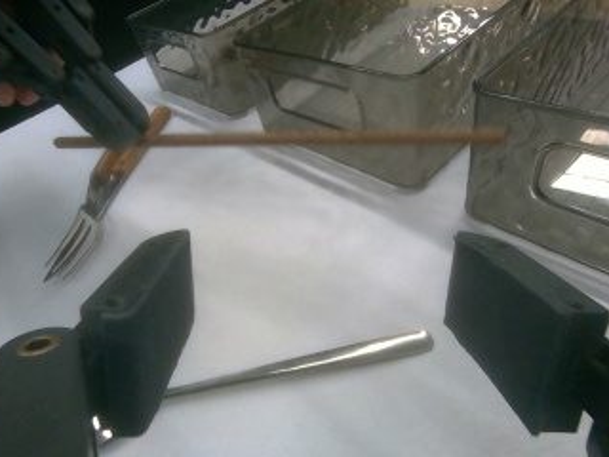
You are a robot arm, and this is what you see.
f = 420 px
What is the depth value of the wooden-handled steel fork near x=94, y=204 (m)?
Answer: 0.313 m
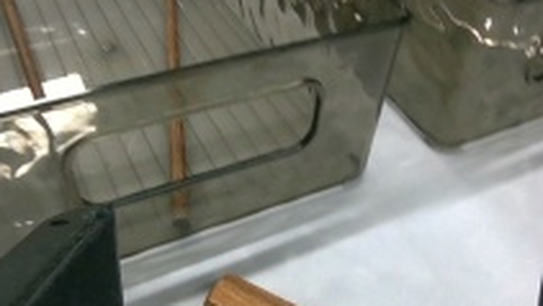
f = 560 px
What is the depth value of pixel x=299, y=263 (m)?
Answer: 0.206 m
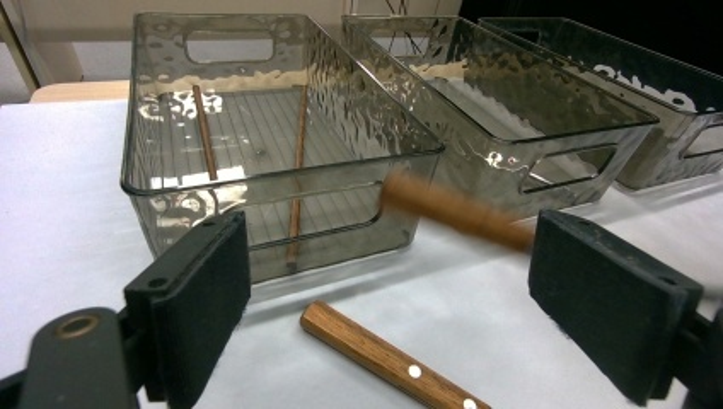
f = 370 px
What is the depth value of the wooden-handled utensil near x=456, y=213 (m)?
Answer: 0.152 m
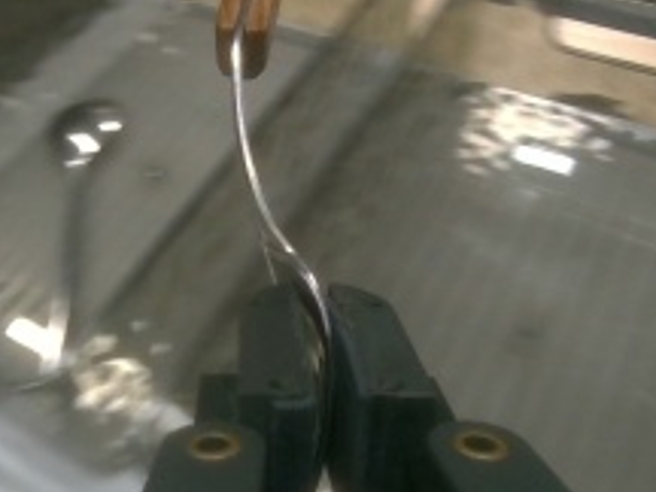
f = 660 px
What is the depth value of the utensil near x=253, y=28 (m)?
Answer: 0.119 m
